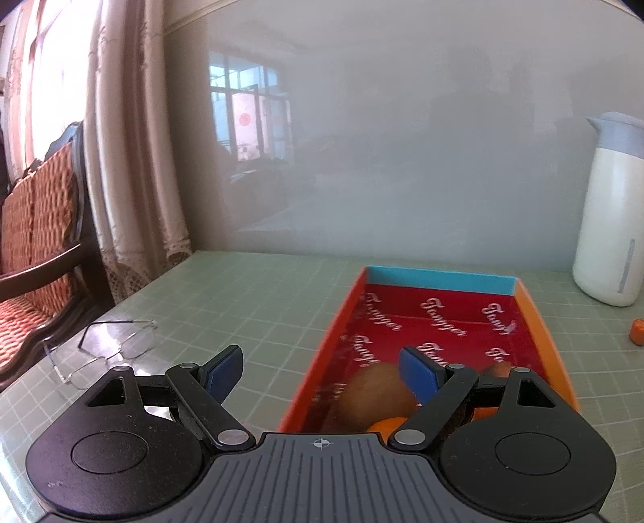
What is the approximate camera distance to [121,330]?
1.040 ft

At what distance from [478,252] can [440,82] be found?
0.901ft

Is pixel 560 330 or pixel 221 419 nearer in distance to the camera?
pixel 221 419

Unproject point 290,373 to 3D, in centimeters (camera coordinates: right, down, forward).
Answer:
(-2.7, 8.2, 25.1)

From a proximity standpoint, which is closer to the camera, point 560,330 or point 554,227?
point 560,330

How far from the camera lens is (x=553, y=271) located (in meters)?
0.377

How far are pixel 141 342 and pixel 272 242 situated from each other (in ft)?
1.068

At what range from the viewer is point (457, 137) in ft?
1.256

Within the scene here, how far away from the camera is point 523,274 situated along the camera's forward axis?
381mm

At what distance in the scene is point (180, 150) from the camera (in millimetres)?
553

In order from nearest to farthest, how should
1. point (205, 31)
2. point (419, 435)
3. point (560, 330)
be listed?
point (419, 435) < point (560, 330) < point (205, 31)

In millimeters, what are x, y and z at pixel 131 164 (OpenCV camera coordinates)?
(-384, -229, 488)

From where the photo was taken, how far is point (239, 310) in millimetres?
355

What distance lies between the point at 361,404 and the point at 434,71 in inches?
17.74

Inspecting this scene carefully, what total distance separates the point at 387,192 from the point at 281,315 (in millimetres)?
262

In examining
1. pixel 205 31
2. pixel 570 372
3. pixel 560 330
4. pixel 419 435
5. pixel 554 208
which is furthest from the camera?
pixel 205 31

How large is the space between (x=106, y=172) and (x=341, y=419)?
1.924 ft

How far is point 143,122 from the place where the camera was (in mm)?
468

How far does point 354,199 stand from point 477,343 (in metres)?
0.308

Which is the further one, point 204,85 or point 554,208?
point 204,85

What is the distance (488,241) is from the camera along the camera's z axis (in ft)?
1.402

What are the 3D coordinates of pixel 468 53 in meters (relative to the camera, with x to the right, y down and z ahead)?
(0.221, -0.337, 0.317)

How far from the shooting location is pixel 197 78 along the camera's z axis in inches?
18.68
